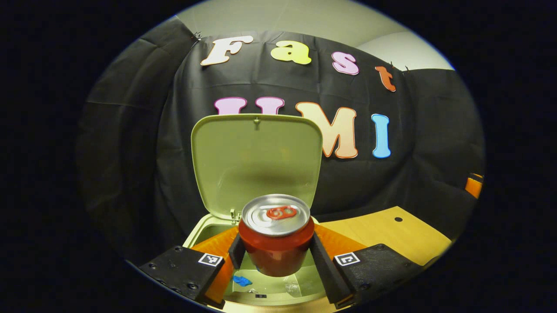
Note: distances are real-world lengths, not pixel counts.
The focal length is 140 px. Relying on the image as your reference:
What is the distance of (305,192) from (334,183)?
0.494 metres

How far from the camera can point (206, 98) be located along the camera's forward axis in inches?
20.17

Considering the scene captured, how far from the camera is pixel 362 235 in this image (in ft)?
1.371

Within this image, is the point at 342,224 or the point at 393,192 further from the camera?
the point at 393,192

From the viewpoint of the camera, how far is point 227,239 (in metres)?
0.095

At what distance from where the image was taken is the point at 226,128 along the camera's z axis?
15.9cm

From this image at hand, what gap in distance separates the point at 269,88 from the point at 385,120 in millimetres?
684

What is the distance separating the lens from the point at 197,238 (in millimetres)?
138

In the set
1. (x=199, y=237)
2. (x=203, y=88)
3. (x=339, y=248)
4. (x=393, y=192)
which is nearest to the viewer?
(x=339, y=248)

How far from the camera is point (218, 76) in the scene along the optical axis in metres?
0.502

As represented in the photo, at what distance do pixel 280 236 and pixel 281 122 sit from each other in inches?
5.66

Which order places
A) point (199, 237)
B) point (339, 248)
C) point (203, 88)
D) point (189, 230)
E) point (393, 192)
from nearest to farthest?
point (339, 248), point (199, 237), point (203, 88), point (189, 230), point (393, 192)

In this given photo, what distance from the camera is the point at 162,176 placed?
0.503 m

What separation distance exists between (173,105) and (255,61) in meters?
0.479

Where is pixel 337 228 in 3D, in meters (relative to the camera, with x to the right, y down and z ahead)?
(0.267, 0.359, 0.499)

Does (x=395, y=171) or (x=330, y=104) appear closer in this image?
(x=330, y=104)

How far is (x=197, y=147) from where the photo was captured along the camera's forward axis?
15.9 cm

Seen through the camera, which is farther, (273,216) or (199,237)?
(199,237)

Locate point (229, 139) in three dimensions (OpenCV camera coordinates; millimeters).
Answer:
(-61, -27, 165)

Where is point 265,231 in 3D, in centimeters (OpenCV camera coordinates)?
(-1.0, 6.1, 8.8)

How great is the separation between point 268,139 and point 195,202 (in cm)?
68.0

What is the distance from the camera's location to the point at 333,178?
628 millimetres

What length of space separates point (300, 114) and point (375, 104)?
490 mm
